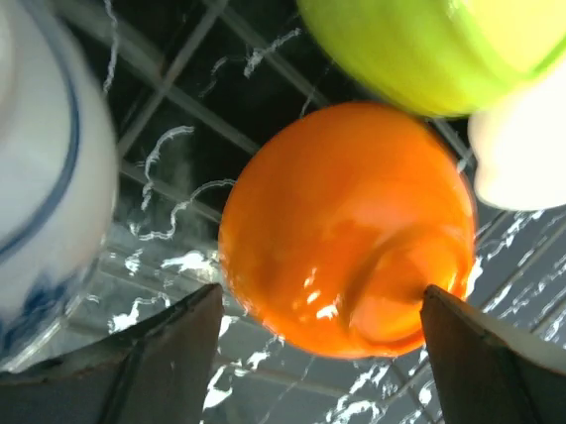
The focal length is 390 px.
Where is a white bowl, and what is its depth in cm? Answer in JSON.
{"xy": [555, 139], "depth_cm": 15.9}
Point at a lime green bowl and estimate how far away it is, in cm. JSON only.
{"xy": [446, 51], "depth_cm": 10.3}
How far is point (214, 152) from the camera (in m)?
0.164
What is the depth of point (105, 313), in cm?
18.3
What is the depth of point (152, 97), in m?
0.143
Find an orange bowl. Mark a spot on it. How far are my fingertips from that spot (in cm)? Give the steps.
Where the fingertips would meet: pixel (316, 292), depth ~ 14.9 cm
Orange bowl: pixel (347, 249), depth ~ 13.2 cm
Ahead = object depth - fingertip depth = 13.2 - 14.9 = -1.7 cm
Right of the fingertips ~ 1.1 cm
Down from the fingertips ~ -1.7 cm
Total distance = sqrt(ahead**2 + right**2 + down**2) = sqrt((-1.7)**2 + 1.1**2 + (-1.7)**2) = 2.6 cm
